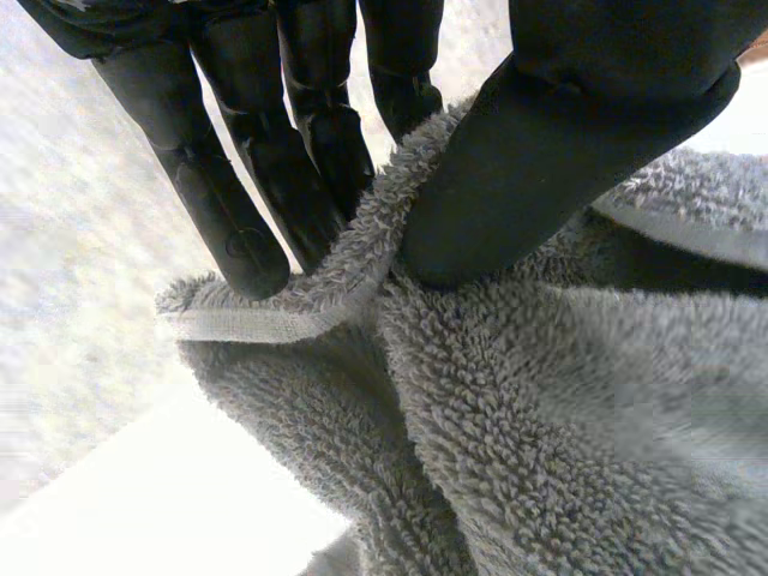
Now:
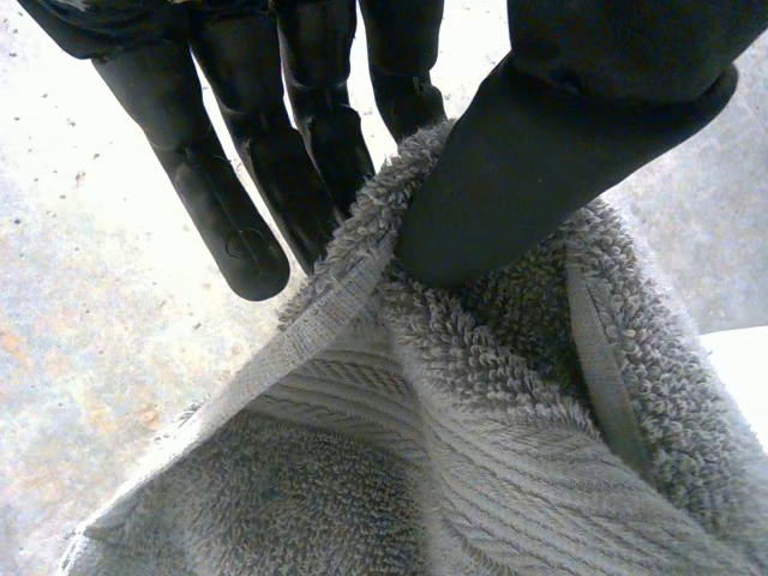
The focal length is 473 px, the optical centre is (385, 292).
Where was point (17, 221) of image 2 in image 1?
out of view
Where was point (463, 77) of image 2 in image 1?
out of view
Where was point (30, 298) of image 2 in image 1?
out of view
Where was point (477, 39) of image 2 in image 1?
out of view
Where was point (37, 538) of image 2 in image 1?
out of view
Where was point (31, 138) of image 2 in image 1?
out of view
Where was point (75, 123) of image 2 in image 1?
out of view
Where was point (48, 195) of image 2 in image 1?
out of view
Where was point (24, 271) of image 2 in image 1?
out of view
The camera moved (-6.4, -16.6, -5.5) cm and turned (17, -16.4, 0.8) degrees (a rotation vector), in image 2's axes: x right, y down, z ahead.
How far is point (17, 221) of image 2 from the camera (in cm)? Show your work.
Match in image 1: out of view, so can't triangulate
Depth: about 65.9 cm
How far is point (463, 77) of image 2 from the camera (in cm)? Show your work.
Match in image 1: out of view, so can't triangulate
Depth: about 91.9 cm
